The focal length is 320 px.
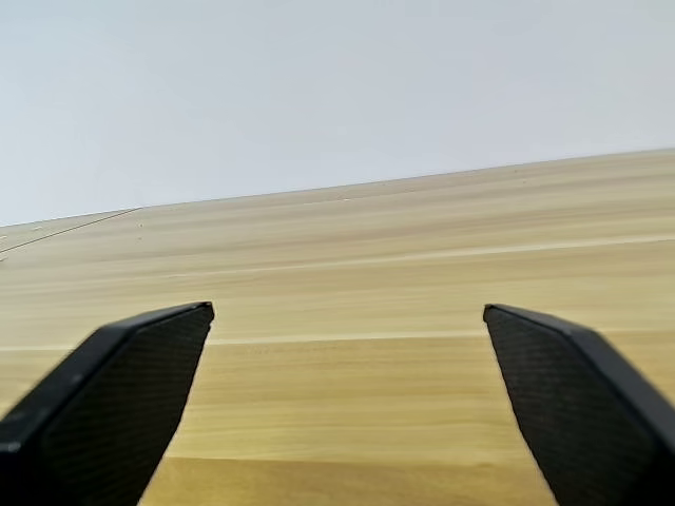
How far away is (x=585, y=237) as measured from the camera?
27.5cm

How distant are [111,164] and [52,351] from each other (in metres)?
0.492

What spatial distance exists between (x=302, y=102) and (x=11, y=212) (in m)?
0.641

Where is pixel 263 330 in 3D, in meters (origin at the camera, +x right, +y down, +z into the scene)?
(-0.054, 0.038, 0.213)

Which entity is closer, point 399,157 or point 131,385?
point 131,385

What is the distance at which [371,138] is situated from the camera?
530 millimetres

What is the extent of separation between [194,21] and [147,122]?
178 mm

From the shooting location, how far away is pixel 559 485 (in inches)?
2.47

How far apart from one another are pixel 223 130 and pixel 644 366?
598 millimetres

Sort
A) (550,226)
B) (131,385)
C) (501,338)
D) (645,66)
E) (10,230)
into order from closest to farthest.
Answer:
(131,385) < (501,338) < (550,226) < (645,66) < (10,230)

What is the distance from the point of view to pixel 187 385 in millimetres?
84

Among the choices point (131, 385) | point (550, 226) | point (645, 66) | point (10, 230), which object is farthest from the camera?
point (10, 230)

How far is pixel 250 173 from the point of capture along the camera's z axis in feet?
1.879

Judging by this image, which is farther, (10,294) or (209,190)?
(209,190)

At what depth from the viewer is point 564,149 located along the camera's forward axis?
0.507 metres

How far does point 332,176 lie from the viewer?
0.564 metres

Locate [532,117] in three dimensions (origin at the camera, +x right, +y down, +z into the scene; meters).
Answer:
(0.289, -0.239, 0.490)

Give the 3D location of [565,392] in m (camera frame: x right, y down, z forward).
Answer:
(0.043, 0.023, 0.062)

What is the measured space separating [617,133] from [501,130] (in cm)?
16.9

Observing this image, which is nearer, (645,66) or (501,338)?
(501,338)

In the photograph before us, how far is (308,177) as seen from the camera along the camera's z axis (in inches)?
22.35

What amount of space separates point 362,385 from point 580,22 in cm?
56.6

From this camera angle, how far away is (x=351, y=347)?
0.187 m
